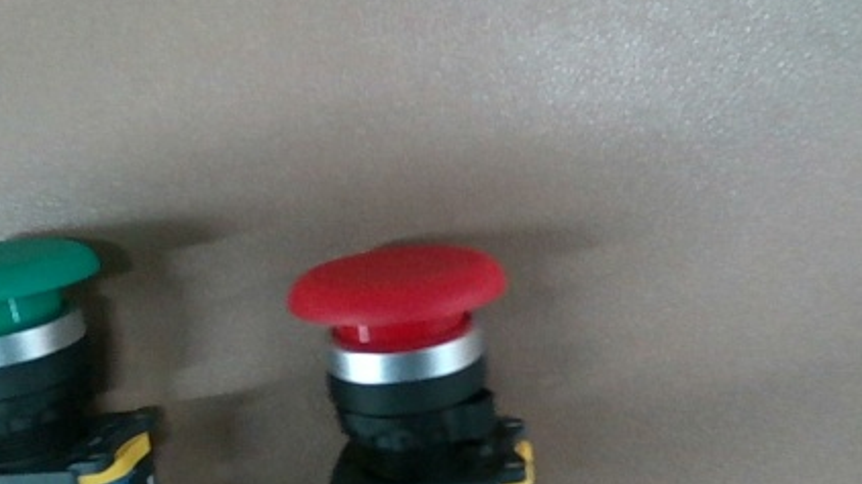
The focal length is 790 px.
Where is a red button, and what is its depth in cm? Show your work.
Pixel: (405, 297)
Opposite edges: (289, 298), (497, 298)
Apparent size = 497 - 289 = 208 px
Real size ≈ 3.7 cm
Depth = focal length * real size / apparent size = 790 * 3.7 / 208 = 14.1 cm
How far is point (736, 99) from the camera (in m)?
0.154
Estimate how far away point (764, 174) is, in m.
0.157
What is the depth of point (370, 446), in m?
0.144
